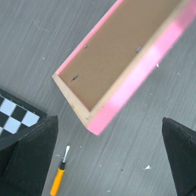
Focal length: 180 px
Q: Pixel (x=119, y=116): less than 25 cm from camera?
A: no
Q: The orange-handled screwdriver at (x=58, y=179): less than 20 cm from camera?
A: no
Q: Pixel (x=81, y=168): less than 100 cm from camera?
A: yes
Q: Pixel (x=168, y=127): less than 6 cm from camera?
A: no
Q: Pixel (x=8, y=148): less than 6 cm from camera?
A: no
Q: Pixel (x=187, y=83): less than 30 cm from camera?
A: no
